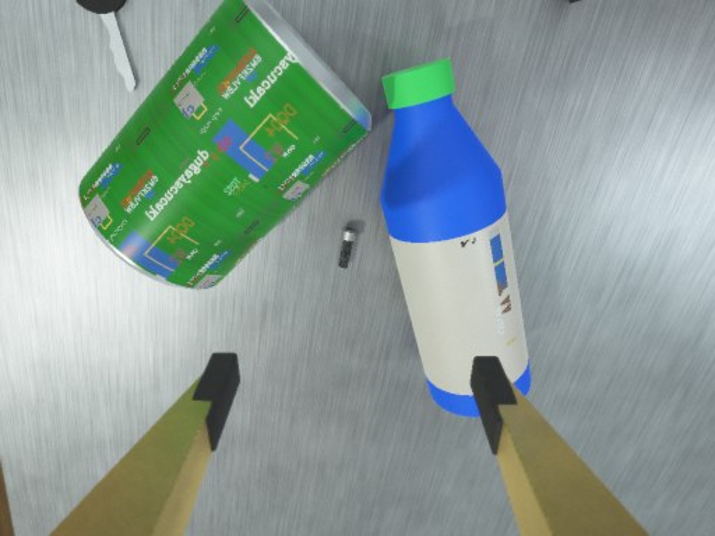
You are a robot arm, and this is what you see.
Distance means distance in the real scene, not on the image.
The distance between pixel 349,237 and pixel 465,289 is 7.2 centimetres.
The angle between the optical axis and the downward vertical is 24 degrees.
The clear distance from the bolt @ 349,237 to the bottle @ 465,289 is 2.1 centimetres.
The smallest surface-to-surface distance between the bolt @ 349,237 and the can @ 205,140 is 3.8 centimetres.
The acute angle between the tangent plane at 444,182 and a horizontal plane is 25 degrees.
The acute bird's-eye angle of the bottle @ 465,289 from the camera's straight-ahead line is 11 degrees.
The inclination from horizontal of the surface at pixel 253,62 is 19 degrees.
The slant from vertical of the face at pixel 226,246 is 46 degrees.
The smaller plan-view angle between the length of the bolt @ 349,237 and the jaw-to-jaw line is 79 degrees.
